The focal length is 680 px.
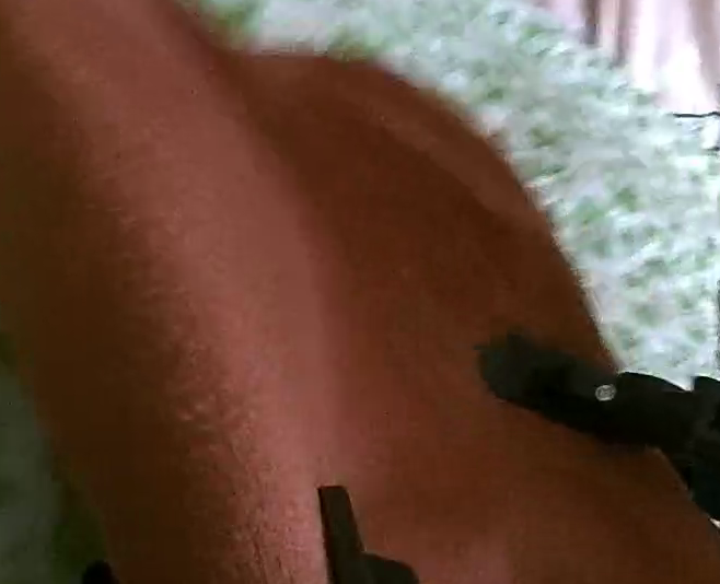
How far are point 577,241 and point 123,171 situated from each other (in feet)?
1.192

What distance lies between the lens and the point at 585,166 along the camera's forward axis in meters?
0.460

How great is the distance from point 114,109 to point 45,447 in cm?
7.9

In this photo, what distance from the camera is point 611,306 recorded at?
402 millimetres

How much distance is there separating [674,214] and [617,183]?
95mm

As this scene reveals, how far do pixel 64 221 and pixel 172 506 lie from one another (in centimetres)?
5.0

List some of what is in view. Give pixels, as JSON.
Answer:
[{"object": "rust-orange garment", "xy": [263, 277]}]

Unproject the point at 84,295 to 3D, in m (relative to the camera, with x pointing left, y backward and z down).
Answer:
(0.041, -0.095, 0.000)

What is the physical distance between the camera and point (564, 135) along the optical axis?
463mm

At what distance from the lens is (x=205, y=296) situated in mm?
101

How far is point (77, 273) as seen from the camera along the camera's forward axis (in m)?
0.097

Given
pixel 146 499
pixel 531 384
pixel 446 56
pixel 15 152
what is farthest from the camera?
pixel 446 56

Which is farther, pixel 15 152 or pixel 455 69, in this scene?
pixel 455 69

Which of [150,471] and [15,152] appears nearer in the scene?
[150,471]

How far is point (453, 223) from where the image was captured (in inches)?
9.22

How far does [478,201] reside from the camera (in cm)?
24.4

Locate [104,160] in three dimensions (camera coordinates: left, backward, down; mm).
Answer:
(43, -108, -23)

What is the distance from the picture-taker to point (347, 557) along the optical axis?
0.090 m
